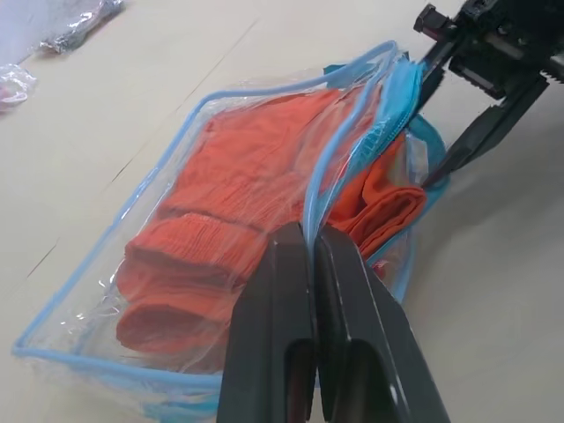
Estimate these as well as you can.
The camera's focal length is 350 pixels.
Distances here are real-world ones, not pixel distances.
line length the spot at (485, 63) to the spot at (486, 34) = 1.3 cm.
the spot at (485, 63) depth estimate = 17.6 cm.
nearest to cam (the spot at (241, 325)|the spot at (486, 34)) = The spot at (241, 325).
